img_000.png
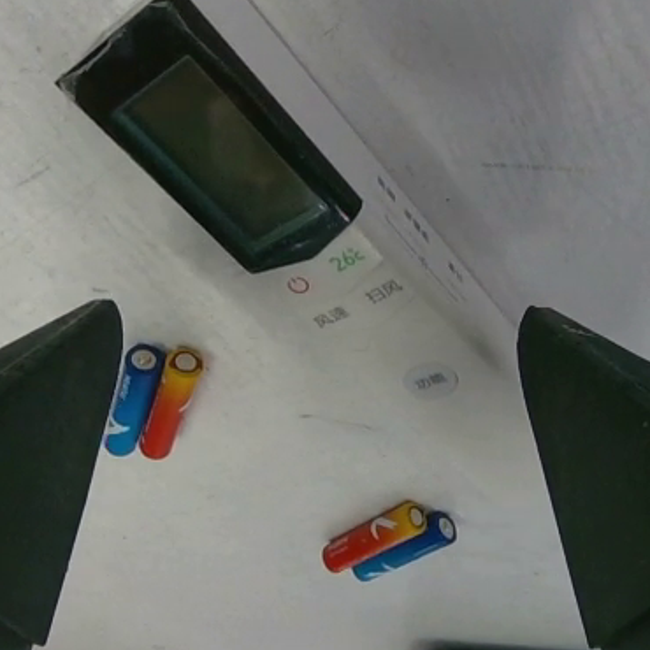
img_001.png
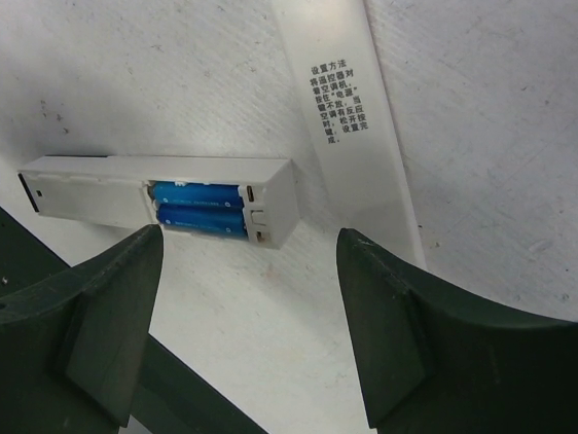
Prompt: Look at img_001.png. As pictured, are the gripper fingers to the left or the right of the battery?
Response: right

